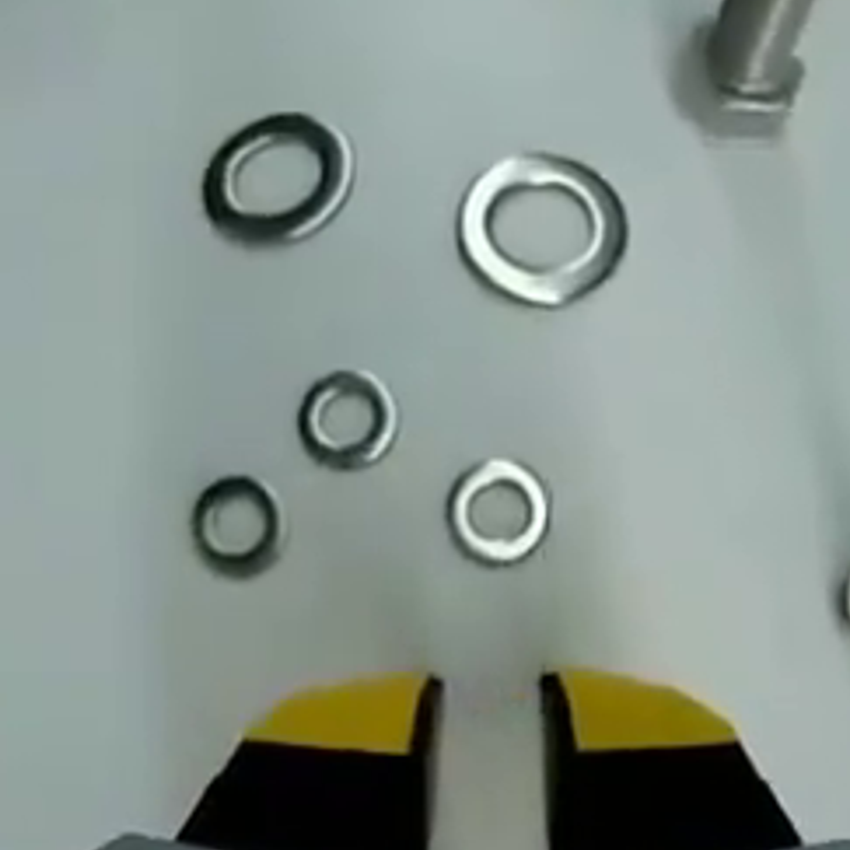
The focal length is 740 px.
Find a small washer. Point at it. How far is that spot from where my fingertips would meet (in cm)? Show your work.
Where the fingertips would meet: at (482, 687), depth ≈ 12.5 cm
Small washer: at (547, 285), depth ≈ 15.1 cm
Forward = object depth − fingertip depth = 15.1 − 12.5 = 2.6 cm
Right of the fingertips ≈ 1.4 cm
Down from the fingertips ≈ -7.5 cm
Distance = √(forward² + right² + down²) = √(2.6² + 1.4² + (-7.5)²) = 8.1 cm
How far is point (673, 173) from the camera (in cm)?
16.2
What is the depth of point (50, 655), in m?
0.127
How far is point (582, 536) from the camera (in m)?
0.133
